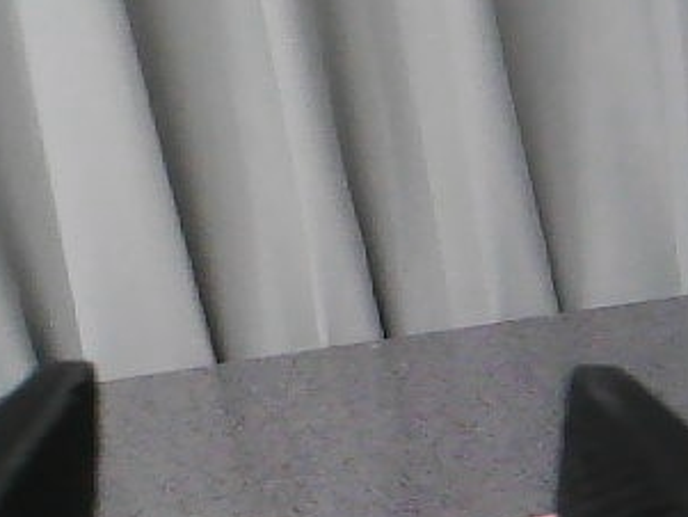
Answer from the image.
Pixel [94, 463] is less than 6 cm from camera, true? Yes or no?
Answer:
no
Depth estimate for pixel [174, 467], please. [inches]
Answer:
I'd say 28.5 in.
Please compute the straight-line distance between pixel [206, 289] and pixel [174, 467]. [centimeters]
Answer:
Close to 16.4 cm.
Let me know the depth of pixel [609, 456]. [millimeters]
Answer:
105 mm, roughly.
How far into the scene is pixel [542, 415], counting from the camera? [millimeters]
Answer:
700 mm, roughly.
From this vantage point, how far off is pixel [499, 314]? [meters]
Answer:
Maybe 0.836 m.
